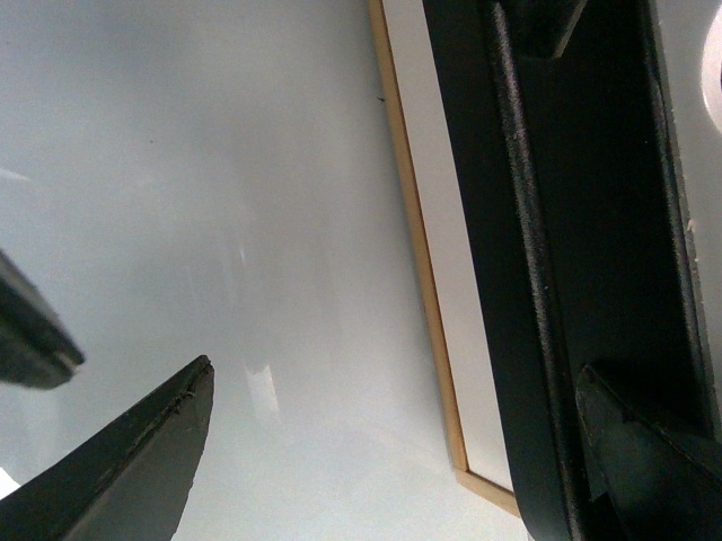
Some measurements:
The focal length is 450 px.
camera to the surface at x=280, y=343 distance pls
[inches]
8.8 inches
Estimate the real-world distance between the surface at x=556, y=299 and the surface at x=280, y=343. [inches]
6.3 inches
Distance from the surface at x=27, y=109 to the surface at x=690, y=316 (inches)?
8.8 inches
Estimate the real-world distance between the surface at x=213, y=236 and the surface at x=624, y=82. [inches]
6.9 inches
